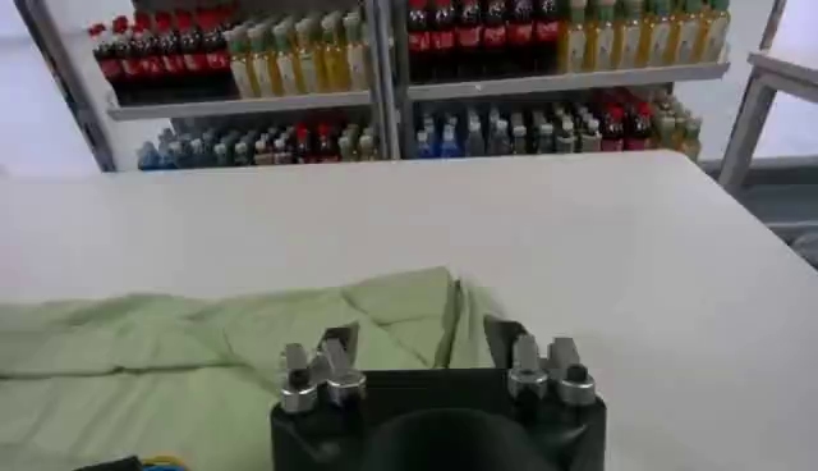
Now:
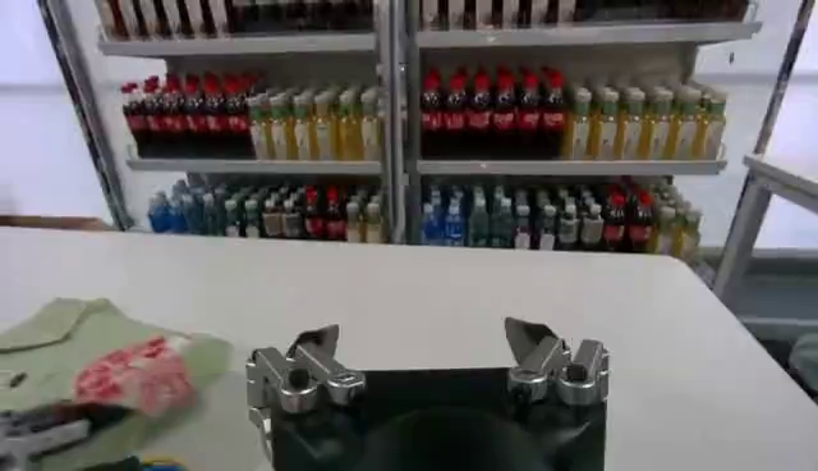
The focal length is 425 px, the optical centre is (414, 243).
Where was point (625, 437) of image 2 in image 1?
[625, 310]
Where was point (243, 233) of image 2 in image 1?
hidden
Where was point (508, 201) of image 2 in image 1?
[503, 123]
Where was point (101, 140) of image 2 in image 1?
[77, 90]
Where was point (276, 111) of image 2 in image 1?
[256, 44]
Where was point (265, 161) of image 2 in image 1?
[250, 100]
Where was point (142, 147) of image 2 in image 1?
[120, 94]
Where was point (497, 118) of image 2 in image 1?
[488, 33]
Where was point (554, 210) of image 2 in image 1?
[550, 129]
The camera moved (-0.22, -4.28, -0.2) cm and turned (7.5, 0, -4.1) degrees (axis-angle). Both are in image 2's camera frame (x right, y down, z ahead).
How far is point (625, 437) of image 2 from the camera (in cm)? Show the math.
Same point in image 1: (625, 310)
Lens distortion: small
Without the rotation = (625, 310) rotated by (-7.5, 0, 4.1) degrees = (624, 384)
Parallax in y = 384 − 437 = -53 px
Pixels from centre = 384 − 243 = 141 px
Depth = (focal length × move down − pixels from centre × move ahead) ÷ parallax = (425 × (-4.28) − 141 × (-0.2)) ÷ (-53) = (-1819 − (-28.2)) ÷ (-53) = -1790.8 ÷ (-53) = 33.8 cm
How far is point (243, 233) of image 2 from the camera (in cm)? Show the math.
Same point in image 1: hidden, so can't triangulate
Depth by eye ≈ 148.6 cm
